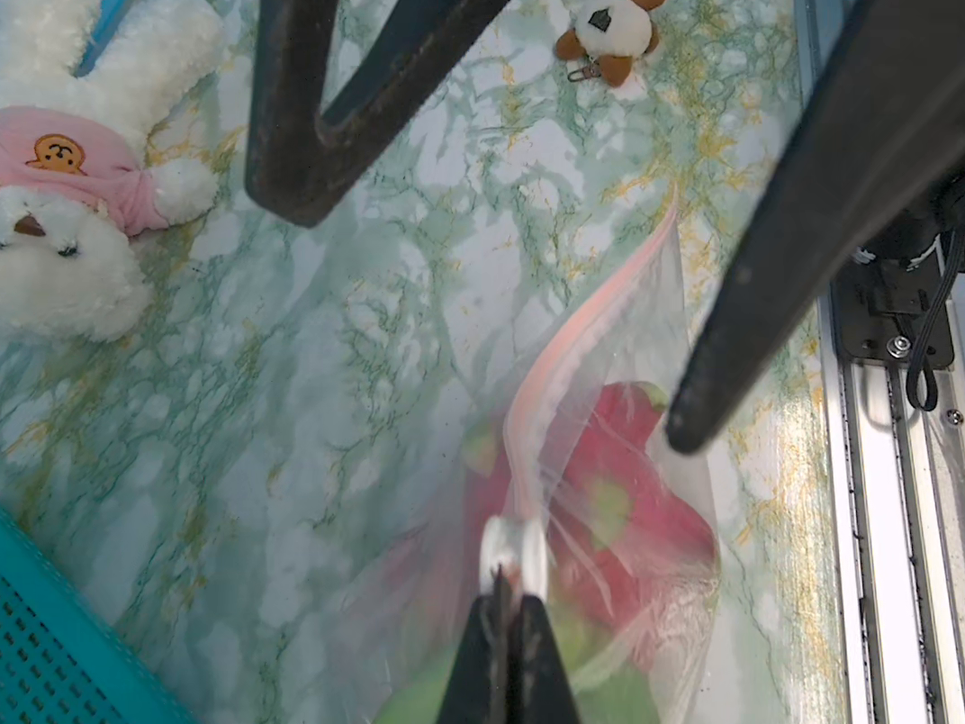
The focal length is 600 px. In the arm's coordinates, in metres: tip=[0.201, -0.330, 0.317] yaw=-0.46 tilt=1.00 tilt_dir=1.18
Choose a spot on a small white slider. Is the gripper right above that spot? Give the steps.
Small white slider: pixel (514, 549)
Going straight down, the gripper lands at: (557, 655)
Gap right in the picture ≈ 0.003 m
Gap up in the picture ≈ 0.010 m
Picture right, in the arm's axes = (cos(yaw), sin(yaw)) = (cos(-0.46), sin(-0.46)) = (0.896, -0.444)
Picture up, in the arm's axes = (-sin(yaw), cos(yaw)) = (0.444, 0.896)
Move = gap right · picture right + gap up · picture up = 0.003 · (0.896, -0.444) + 0.010 · (0.444, 0.896) = (0.007, 0.008) m
New position = tip + move = (0.201, -0.330) + (0.007, 0.008) = (0.208, -0.322) m
Distance to move = √(0.007² + 0.008²) = 0.011 m
Lined up (within 0.02 m)? 0.011 < 0.02, so yes
